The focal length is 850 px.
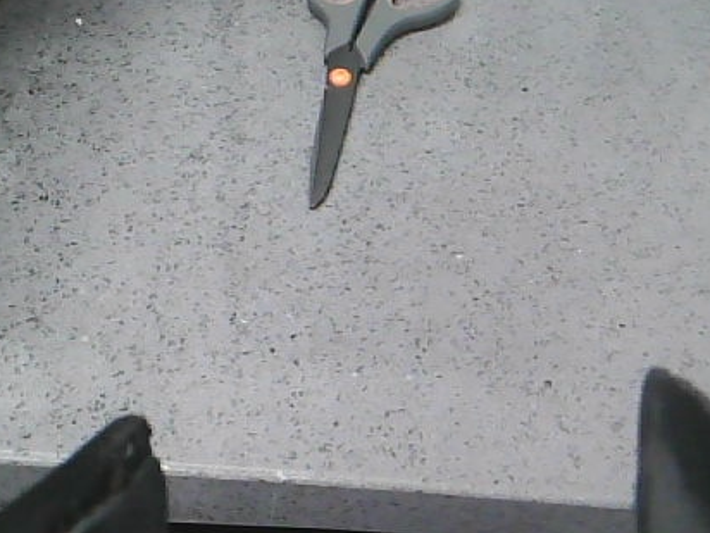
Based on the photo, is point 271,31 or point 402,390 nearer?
point 402,390

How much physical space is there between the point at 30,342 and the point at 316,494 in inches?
4.50

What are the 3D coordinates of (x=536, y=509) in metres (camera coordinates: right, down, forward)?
(0.063, 0.084, 0.294)

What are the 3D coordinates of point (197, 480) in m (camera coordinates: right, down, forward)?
(-0.052, 0.070, 0.286)

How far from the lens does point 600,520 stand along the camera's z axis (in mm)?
298

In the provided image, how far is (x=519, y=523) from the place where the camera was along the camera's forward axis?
0.301 metres

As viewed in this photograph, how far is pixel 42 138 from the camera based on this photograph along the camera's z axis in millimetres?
367

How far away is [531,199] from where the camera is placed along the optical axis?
37.6 cm

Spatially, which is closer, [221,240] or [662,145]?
[221,240]

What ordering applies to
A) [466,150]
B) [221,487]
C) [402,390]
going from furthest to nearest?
[466,150], [402,390], [221,487]

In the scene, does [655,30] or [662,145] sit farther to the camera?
[655,30]

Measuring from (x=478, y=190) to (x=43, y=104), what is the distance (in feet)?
0.641

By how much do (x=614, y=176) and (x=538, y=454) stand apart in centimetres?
15.2

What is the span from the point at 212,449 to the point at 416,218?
0.433 feet

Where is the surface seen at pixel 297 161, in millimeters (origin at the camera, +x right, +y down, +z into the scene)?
(-26, -47, 376)

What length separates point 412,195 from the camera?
36.9 cm

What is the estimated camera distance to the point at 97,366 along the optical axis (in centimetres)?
30.4

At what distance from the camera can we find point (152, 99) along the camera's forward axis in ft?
1.278

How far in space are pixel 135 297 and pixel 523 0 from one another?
281 millimetres

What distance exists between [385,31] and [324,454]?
228 mm

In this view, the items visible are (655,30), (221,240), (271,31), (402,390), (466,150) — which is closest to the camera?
(402,390)

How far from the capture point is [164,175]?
0.362 meters

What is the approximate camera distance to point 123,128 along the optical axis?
37.6cm
